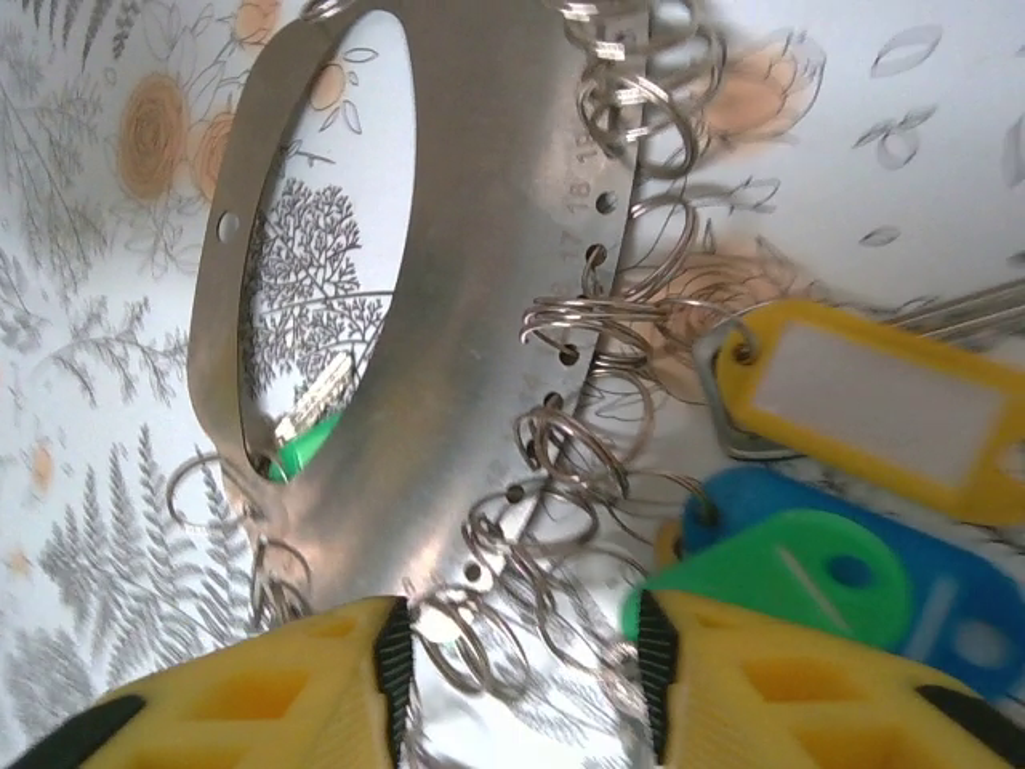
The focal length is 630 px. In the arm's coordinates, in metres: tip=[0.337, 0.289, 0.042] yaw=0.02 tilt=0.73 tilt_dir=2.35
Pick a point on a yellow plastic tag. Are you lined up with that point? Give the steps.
Yellow plastic tag: pixel (908, 412)
Going straight down, the gripper lands at: (599, 582)
Gap right in the picture ≈ 0.051 m
Gap up in the picture ≈ 0.030 m
Picture right, in the arm's axes = (cos(yaw), sin(yaw)) = (cos(0.02), sin(0.02)) = (1.000, 0.020)
Picture up, in the arm's axes = (-sin(yaw), cos(yaw)) = (-0.020, 1.000)
Move = gap right * picture right + gap up * picture up = 0.051 * (1.000, 0.020) + 0.030 * (-0.020, 1.000) = (0.050, 0.031) m
Goal = tip + move = (0.337, 0.289) + (0.050, 0.031) = (0.387, 0.320) m
Length of the move = sqrt(0.050^2 + 0.031^2) = 0.059 m
Lined up (within 0.02 m)? 0.059 >= 0.02, so no
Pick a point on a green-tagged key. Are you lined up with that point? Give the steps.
Green-tagged key: pixel (812, 569)
Going straight down, the gripper lands at: (599, 582)
Gap right in the picture ≈ 0.037 m
Gap up in the picture ≈ 0.008 m
Picture right, in the arm's axes = (cos(yaw), sin(yaw)) = (cos(0.02), sin(0.02)) = (1.000, 0.020)
Picture up, in the arm's axes = (-sin(yaw), cos(yaw)) = (-0.020, 1.000)
Move = gap right * picture right + gap up * picture up = 0.037 * (1.000, 0.020) + 0.008 * (-0.020, 1.000) = (0.037, 0.009) m
Goal = tip + move = (0.337, 0.289) + (0.037, 0.009) = (0.374, 0.298) m
Length of the move = sqrt(0.037^2 + 0.009^2) = 0.038 m
Lined up (within 0.02 m)? 0.038 >= 0.02, so no
